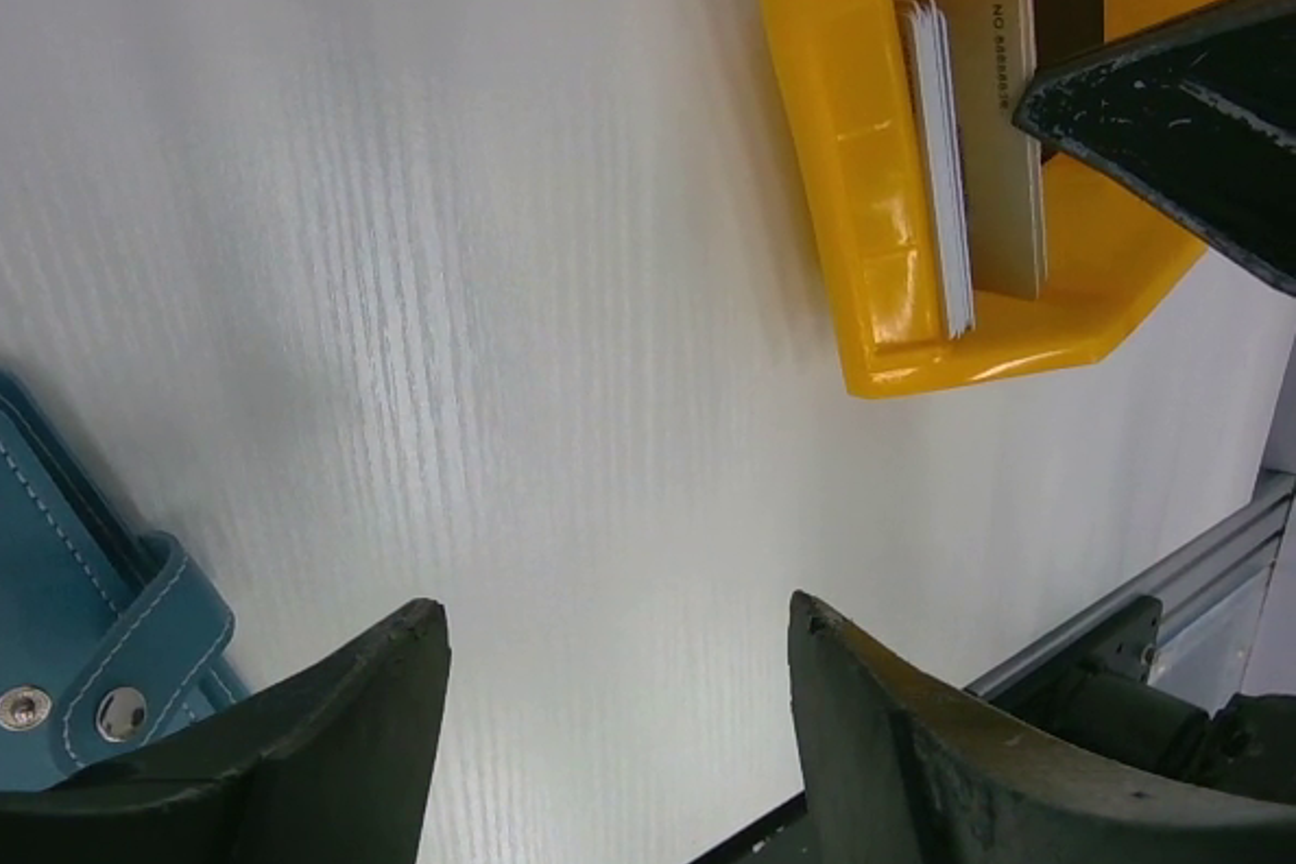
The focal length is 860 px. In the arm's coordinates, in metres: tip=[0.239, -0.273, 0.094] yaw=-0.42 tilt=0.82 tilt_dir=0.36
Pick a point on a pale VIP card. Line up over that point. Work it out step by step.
Pale VIP card: at (978, 44)
Going straight down, the gripper lands at: (420, 506)
Error right in the picture ~ 0.143 m
Error up in the picture ~ 0.109 m
Picture right, in the arm's axes = (cos(yaw), sin(yaw)) = (cos(-0.42), sin(-0.42)) = (0.913, -0.408)
Picture up, in the arm's axes = (-sin(yaw), cos(yaw)) = (0.408, 0.913)
Move = error right * picture right + error up * picture up = 0.143 * (0.913, -0.408) + 0.109 * (0.408, 0.913) = (0.175, 0.041) m
Goal = tip + move = (0.239, -0.273) + (0.175, 0.041) = (0.414, -0.232) m
Distance to move = sqrt(0.175**2 + 0.041**2) = 0.180 m
Lined up already (within 0.02 m)? 0.180 >= 0.02, so no
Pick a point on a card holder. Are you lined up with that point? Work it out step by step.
Card holder: at (66, 633)
Going straight down, the gripper lands at: (420, 506)
Error right in the picture ~ -0.079 m
Error up in the picture ~ -0.005 m
Picture right, in the arm's axes = (cos(yaw), sin(yaw)) = (cos(-0.42), sin(-0.42)) = (0.913, -0.408)
Picture up, in the arm's axes = (-sin(yaw), cos(yaw)) = (0.408, 0.913)
Move = error right * picture right + error up * picture up = -0.079 * (0.913, -0.408) + (-0.005) * (0.408, 0.913) = (-0.074, 0.028) m
Goal = tip + move = (0.239, -0.273) + (-0.074, 0.028) = (0.165, -0.245) m
Distance to move = sqrt((-0.074)**2 + 0.028**2) = 0.079 m
Lined up (within 0.02 m)? 0.079 >= 0.02, so no
